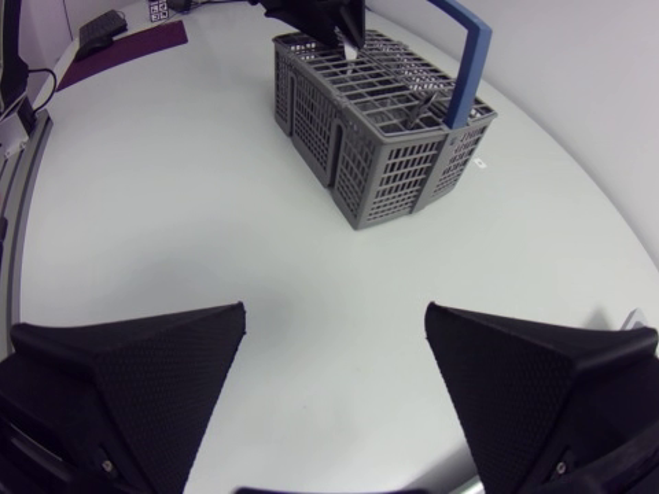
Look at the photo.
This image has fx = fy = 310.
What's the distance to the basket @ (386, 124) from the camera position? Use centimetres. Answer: 21.2 centimetres
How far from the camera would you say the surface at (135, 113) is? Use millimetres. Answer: 388 millimetres
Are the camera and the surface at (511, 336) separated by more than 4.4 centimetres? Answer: Yes
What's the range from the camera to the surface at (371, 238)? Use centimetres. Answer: 30.4 centimetres
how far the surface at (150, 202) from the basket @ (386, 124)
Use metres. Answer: 0.259 metres
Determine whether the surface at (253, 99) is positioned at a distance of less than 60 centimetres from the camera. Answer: Yes
